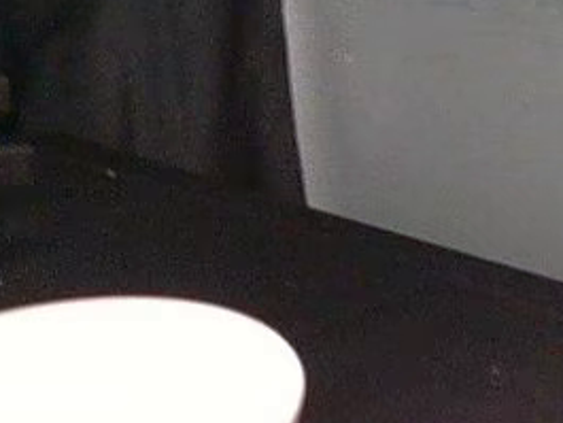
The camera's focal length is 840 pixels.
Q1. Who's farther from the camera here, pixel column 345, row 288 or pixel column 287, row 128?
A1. Pixel column 287, row 128

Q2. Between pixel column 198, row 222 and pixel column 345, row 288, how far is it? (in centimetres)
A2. 16.6 cm

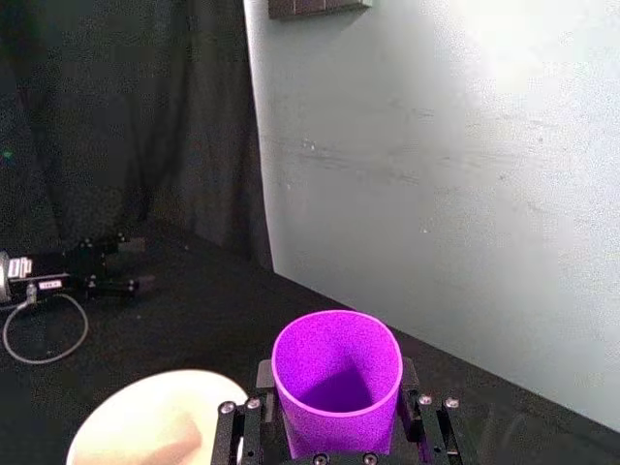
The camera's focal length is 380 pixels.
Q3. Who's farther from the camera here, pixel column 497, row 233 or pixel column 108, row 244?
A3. Pixel column 497, row 233

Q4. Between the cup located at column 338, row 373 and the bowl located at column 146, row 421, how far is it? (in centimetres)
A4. 25.4 cm

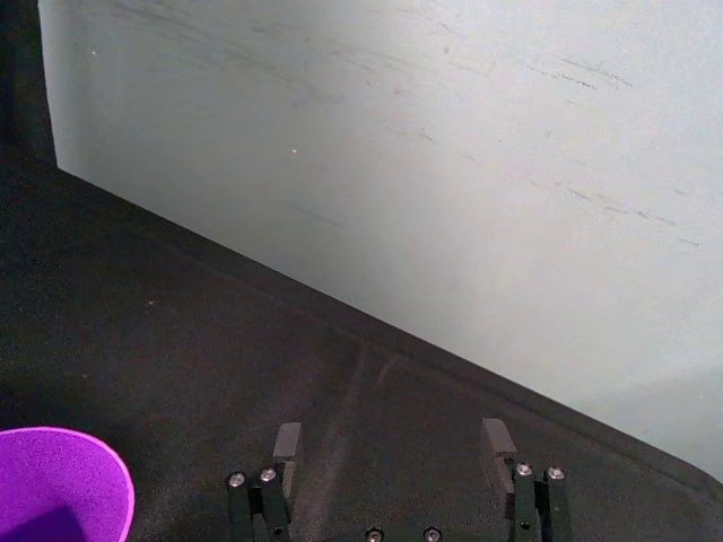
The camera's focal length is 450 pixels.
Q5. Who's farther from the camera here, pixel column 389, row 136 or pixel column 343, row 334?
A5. Pixel column 389, row 136

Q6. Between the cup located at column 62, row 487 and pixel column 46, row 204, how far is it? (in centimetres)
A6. 35.2 cm

